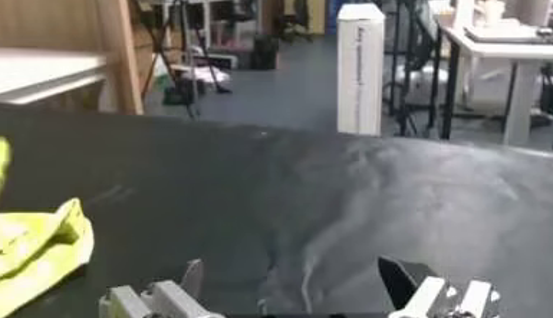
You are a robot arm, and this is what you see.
Query: So how far away from us is the point at (42, 120) in this picture?
Result: 69.2 cm.
Query: The point at (99, 88) or the point at (356, 294): which one is farther away from the camera?
Result: The point at (99, 88).
Query: I need to know: is the point at (461, 45) nearer the camera than the point at (313, 310) is?
Result: No.
Query: Estimate the distance from the camera to the point at (165, 230).
Result: 39.2 cm.
Query: the depth at the point at (526, 79)?
Result: 133.1 cm.
Query: Judging from the image, how far is the point at (313, 310) from the point at (356, 294)?
Result: 3.3 cm.
